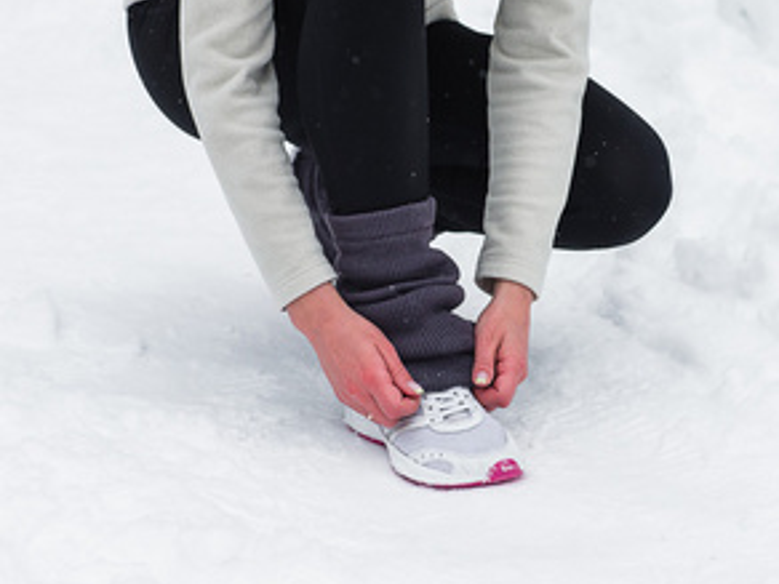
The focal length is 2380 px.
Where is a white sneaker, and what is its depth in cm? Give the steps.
Location: (446, 444)
Opposite edges: (348, 425), (516, 454)
Size in the image = sqrt((516 - 348)^2 + (454 - 425)^2) = 170 px
True size: about 19.5 cm
Distance from the camera = focal length * true size / size in the image = 2380 * 19.5 / 170 = 273.0 cm
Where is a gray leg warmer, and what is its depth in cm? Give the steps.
Location: (398, 281)
Opposite edges: (305, 153), (470, 382)
Size in the image = sqrt((470 - 305)^2 + (382 - 153)^2) = 282 px
True size: about 32.5 cm
Distance from the camera = focal length * true size / size in the image = 2380 * 32.5 / 282 = 274.3 cm
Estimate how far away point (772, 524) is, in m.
2.662
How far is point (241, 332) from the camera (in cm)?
313.1
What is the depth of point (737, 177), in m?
3.464
